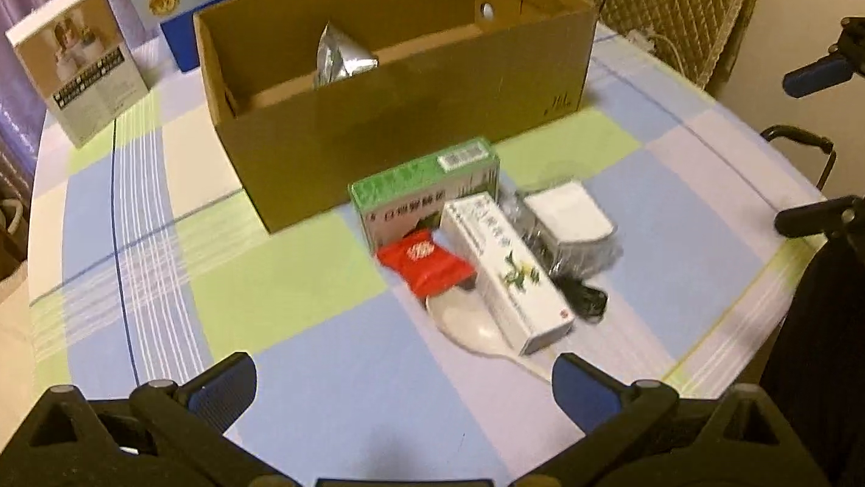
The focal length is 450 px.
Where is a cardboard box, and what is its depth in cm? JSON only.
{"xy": [481, 46], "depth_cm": 32.0}
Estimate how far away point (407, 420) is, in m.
0.28
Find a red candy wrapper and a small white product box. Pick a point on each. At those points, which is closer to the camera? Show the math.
Red candy wrapper: pixel (424, 266), depth ≈ 32.3 cm
Small white product box: pixel (532, 315), depth ≈ 28.8 cm
Depths: 28.8 < 32.3
Closer to the camera: small white product box
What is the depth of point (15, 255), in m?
1.07
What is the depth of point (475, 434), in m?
0.27
